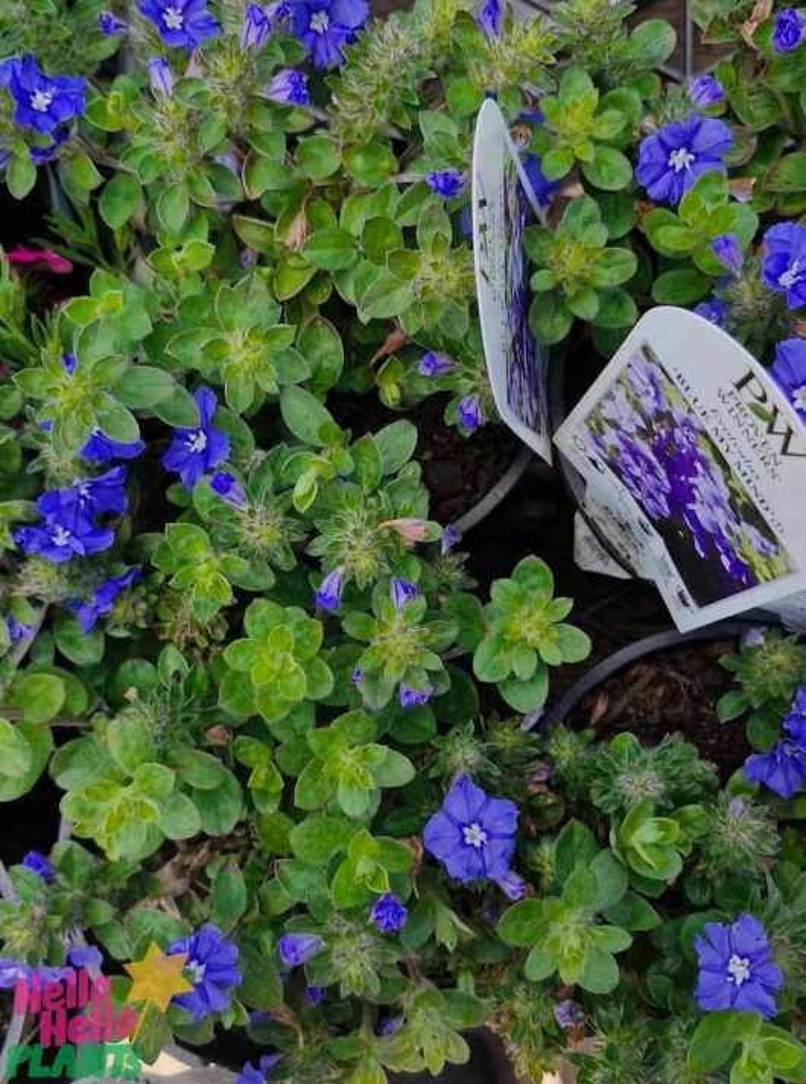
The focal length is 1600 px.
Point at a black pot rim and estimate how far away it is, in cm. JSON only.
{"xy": [639, 654], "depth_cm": 47.0}
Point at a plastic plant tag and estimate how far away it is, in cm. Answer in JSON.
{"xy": [507, 278], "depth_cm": 40.8}
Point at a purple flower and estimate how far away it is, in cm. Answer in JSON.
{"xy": [472, 832], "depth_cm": 40.0}
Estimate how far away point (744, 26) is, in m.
0.434
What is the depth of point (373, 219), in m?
0.434
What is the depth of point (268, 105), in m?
0.452
